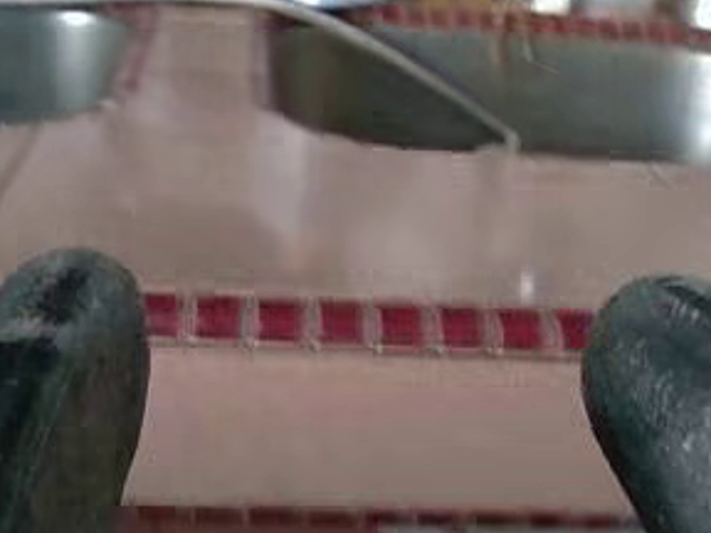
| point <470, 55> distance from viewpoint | 79.5 centimetres |
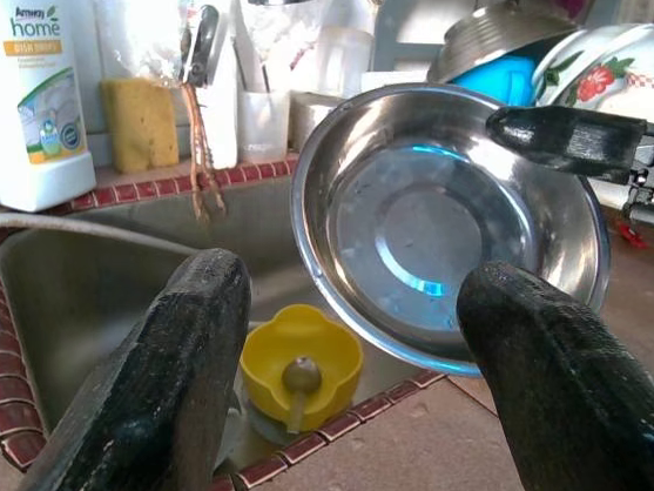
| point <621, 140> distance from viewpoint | 21.1 centimetres |
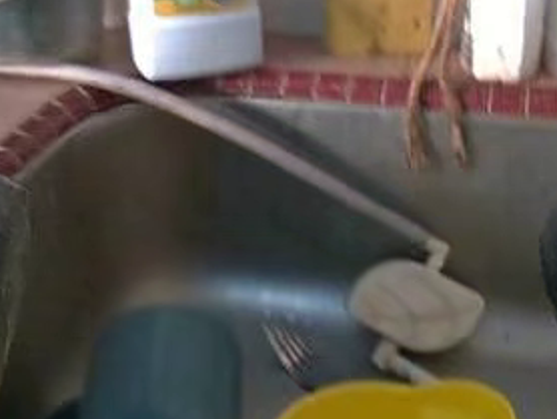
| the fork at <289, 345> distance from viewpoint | 50.1 centimetres |
